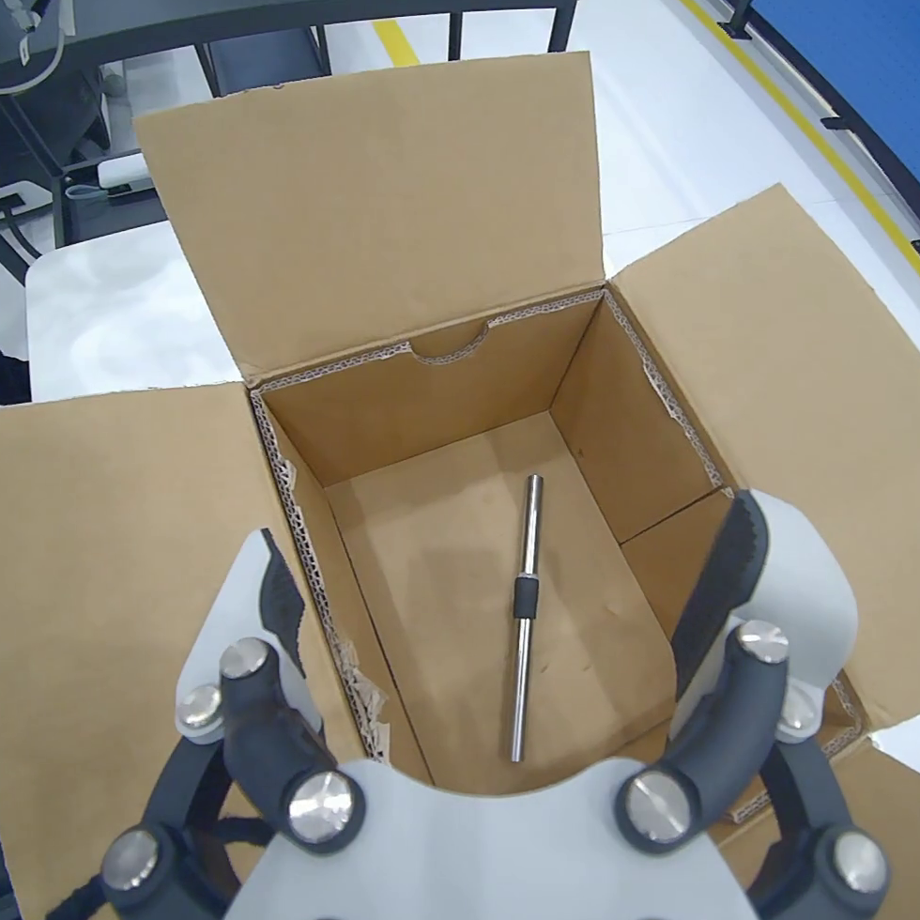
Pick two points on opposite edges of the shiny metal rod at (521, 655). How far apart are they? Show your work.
Actual span ≈ 21.6 cm
Edge pixels: (515, 762), (533, 474)
Span in the image = √((533 − 515)² + (762 − 474)²) = 289 px
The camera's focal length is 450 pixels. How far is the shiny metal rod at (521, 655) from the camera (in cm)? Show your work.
Distance from the camera = focal length × actual span / span in the image = 450 × 21.6 / 289 = 33.6 cm
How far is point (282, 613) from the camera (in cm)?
9.8
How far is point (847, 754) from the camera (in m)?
0.222
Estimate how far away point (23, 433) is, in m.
0.181
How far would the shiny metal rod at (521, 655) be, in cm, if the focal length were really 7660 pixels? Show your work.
Distance from the camera = focal length × actual span / span in the image = 7660 × 21.6 / 289 = 572.5 cm
